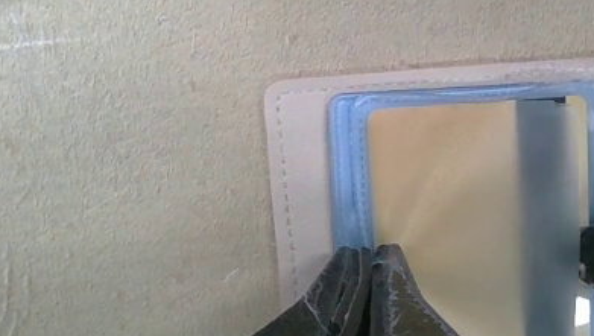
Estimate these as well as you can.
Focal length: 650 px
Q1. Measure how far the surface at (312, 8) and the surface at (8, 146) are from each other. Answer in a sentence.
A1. Measured point to point, the surface at (312, 8) and the surface at (8, 146) are 7.1 cm apart.

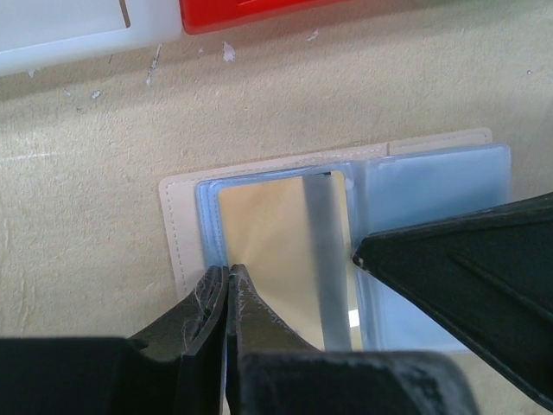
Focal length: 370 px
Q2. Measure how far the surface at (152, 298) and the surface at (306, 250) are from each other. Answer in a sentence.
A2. Measured point to point, the surface at (152, 298) and the surface at (306, 250) are 6.8 cm apart.

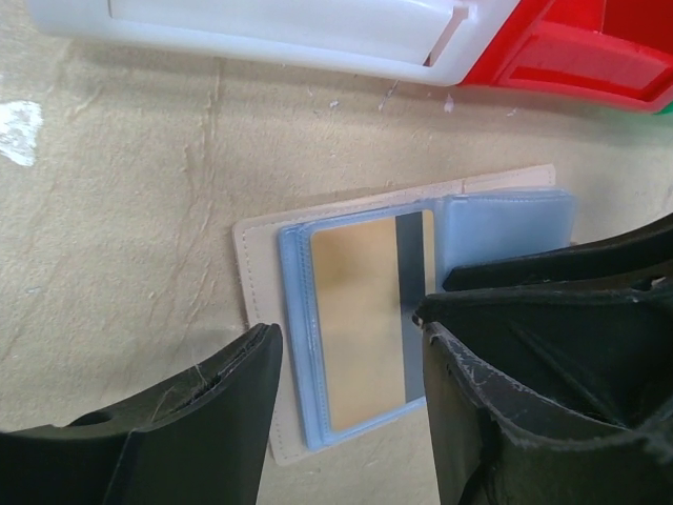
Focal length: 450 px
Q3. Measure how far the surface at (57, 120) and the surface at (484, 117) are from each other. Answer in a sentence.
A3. Measured point to point, the surface at (57, 120) and the surface at (484, 117) are 16.0 cm apart.

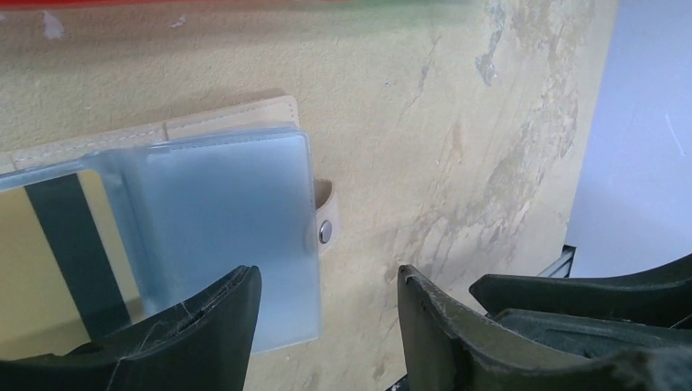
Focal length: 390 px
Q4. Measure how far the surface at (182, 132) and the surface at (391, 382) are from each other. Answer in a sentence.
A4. Measured point to point, the surface at (182, 132) and the surface at (391, 382) are 25.3 cm apart.

